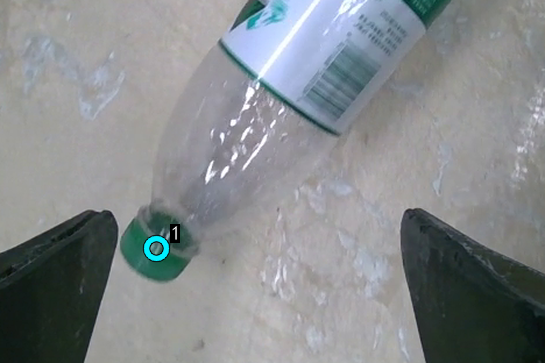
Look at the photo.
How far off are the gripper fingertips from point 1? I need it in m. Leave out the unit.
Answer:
0.081
